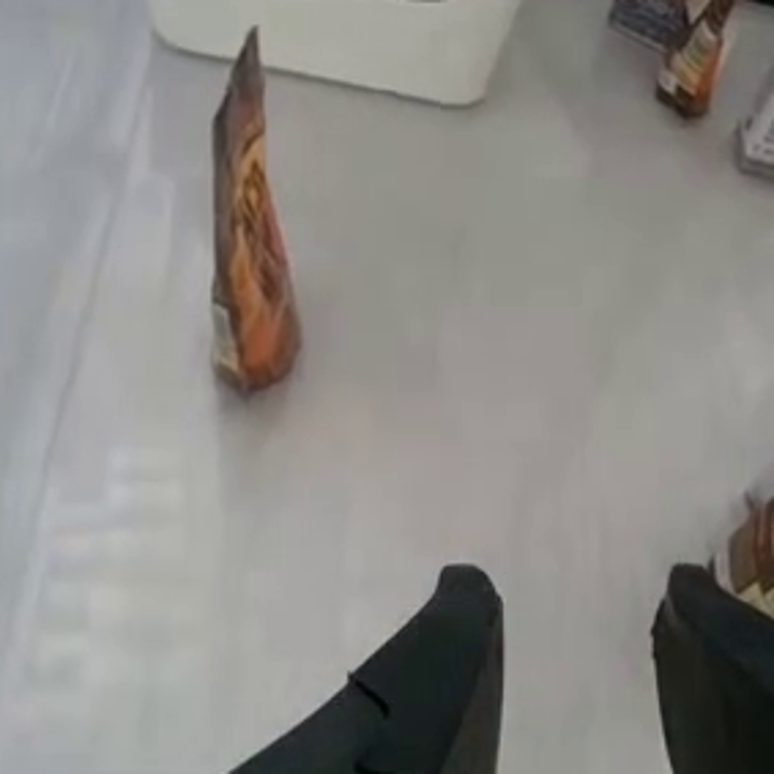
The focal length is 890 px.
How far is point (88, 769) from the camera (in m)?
0.271
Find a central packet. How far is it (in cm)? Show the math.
Position in the image: (247, 220)
Endpoints: (244, 39), (258, 389)
Apparent size = √((258 − 244)² + (389 − 39)²) = 350 px
Real size ≈ 12.5 cm
Depth = focal length × real size / apparent size = 890 × 12.5 / 350 = 31.8 cm
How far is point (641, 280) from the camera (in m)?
0.452
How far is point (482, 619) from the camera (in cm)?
8.9
